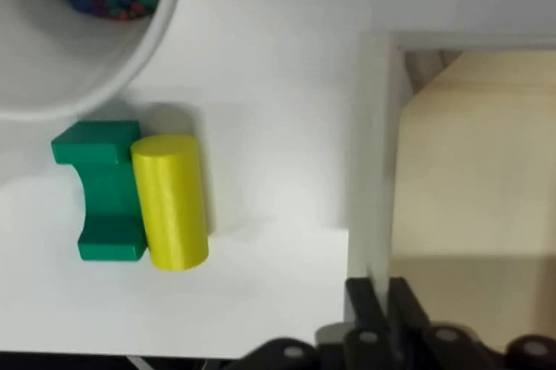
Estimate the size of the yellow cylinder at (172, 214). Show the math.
Physical size ≈ 6.3 cm
Edges: (162, 135), (179, 269)
Apparent size = √((179 − 162)² + (269 − 135)²) = 135 px
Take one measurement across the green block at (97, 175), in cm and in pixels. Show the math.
Physical size ≈ 6.4 cm
Edges: (94, 121), (102, 259)
Apparent size = √((102 − 94)² + (259 − 121)²) = 138 px
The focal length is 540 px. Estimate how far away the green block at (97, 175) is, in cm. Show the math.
Distance = focal length × physical size ÷ apparent size = 540 × 6.4 ÷ 138 = 25.0 cm
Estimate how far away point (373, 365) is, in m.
0.112
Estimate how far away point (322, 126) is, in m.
0.242
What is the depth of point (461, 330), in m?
0.131
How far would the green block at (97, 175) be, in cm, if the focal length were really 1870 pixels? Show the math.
Distance = focal length × physical size ÷ apparent size = 1870 × 6.4 ÷ 138 = 86.7 cm
